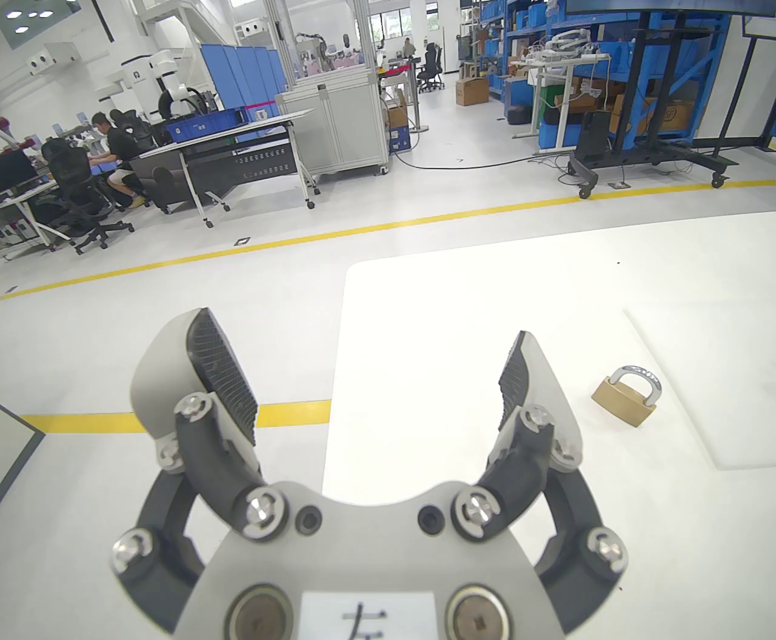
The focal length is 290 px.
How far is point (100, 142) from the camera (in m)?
3.980
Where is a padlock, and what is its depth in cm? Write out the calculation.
Location: (627, 396)
Opposite edges: (609, 376), (653, 410)
Size in pixels = sqrt((653 - 609)^2 + (410 - 376)^2) = 56 px
Real size ≈ 4.5 cm
Distance = focal length * real size / size in pixels = 290 * 4.5 / 56 = 23.3 cm
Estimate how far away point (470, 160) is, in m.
2.876
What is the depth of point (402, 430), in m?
0.298
